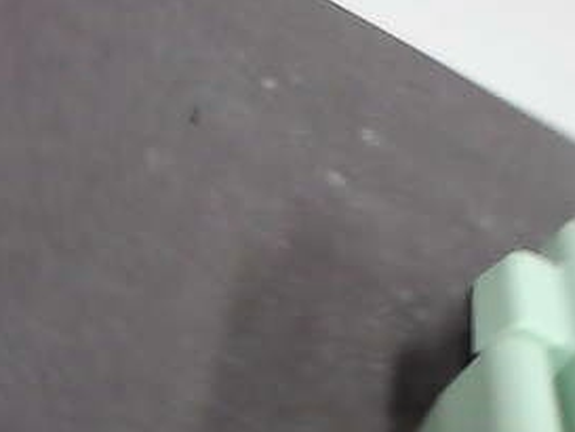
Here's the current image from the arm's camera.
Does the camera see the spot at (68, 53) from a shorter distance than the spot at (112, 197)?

no

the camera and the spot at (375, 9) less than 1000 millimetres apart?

yes

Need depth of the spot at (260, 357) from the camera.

343 millimetres

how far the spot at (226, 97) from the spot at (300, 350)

180 millimetres

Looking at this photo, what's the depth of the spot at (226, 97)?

496 millimetres

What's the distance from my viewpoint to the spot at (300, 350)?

358 millimetres

